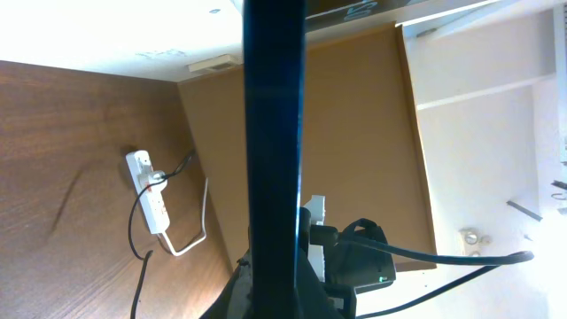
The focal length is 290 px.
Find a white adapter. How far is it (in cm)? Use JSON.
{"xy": [146, 176], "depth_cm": 68.9}
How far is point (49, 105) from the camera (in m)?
0.503
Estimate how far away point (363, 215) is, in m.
1.026
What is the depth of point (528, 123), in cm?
240.0
